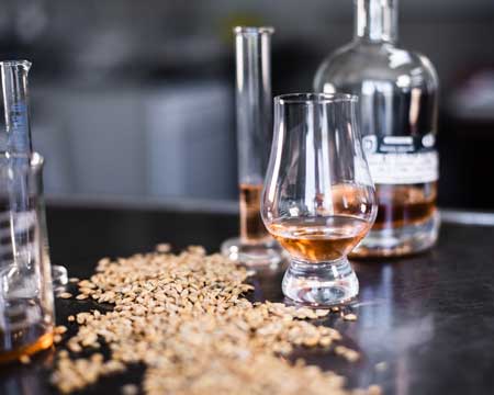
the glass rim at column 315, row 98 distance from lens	26.5 inches.
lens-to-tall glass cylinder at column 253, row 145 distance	30.0 inches.
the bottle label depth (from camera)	29.6 inches.
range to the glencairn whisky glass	26.2 inches.
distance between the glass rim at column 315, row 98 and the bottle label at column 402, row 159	4.1 inches.
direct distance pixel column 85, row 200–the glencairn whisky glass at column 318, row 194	12.4 inches.
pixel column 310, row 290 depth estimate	26.3 inches.
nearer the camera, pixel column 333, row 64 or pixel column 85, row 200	Pixel column 333, row 64.
